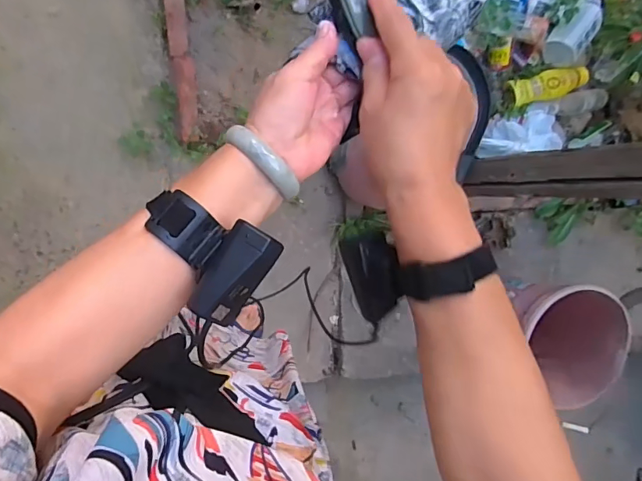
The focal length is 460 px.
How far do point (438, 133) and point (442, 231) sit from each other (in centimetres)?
6.7

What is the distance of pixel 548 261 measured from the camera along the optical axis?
5.639 feet

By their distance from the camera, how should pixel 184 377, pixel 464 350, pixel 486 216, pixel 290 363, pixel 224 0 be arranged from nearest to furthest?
pixel 464 350
pixel 184 377
pixel 290 363
pixel 224 0
pixel 486 216

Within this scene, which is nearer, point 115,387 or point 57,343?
point 57,343

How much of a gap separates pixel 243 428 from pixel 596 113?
1.628 meters

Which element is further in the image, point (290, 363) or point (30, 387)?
point (290, 363)

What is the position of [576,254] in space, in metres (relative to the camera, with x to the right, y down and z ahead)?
(0.906, 0.055, 1.825)

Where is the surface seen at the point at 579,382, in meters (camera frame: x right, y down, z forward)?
(0.780, 0.441, 1.540)

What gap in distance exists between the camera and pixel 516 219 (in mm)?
1672

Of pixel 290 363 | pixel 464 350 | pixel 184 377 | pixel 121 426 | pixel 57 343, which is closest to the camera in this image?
pixel 121 426

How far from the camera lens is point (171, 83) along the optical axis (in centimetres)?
125.2

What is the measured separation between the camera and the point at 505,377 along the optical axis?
1.034 feet

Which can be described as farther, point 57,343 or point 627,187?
point 627,187

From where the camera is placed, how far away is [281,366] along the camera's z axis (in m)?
0.763

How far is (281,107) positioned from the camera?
332mm

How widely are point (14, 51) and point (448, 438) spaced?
152.5 cm

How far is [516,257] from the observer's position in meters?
1.687

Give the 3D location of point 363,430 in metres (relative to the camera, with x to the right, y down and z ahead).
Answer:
(0.153, 0.747, 1.829)

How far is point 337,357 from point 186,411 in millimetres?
1196

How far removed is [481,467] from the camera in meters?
0.311

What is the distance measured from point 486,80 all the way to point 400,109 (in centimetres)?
127.7

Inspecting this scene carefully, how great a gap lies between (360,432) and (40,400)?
1738 mm

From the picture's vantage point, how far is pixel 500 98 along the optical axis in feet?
4.888
